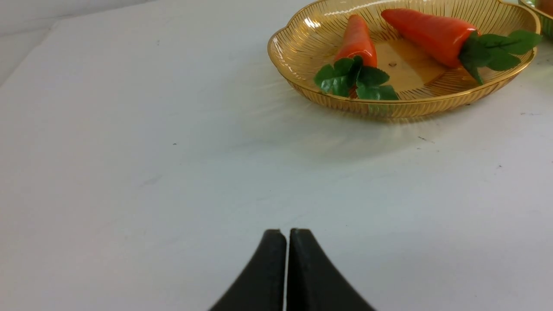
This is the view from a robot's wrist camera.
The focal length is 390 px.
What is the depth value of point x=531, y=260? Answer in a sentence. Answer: That's 23.1 centimetres.
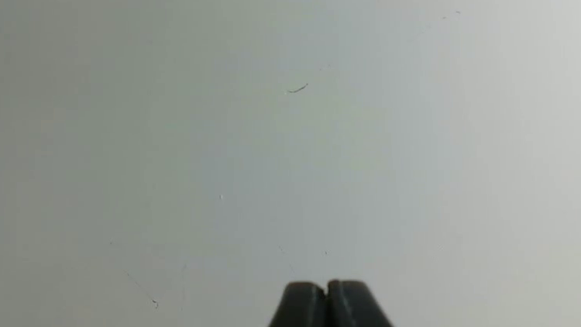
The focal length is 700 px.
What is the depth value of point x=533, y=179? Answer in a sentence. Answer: That's 64.0 centimetres.
